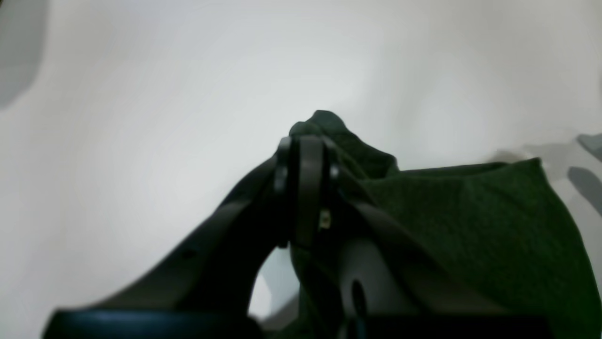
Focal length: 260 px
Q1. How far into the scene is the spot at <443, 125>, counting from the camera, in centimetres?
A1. 19.0 cm.

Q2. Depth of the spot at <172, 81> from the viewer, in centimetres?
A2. 19.6 cm.

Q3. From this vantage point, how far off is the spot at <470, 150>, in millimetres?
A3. 185 mm.

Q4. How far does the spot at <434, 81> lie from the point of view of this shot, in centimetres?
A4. 19.8 cm.

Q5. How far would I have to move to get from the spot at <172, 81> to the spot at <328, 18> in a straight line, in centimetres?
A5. 13.5 cm.

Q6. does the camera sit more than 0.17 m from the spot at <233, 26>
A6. Yep.

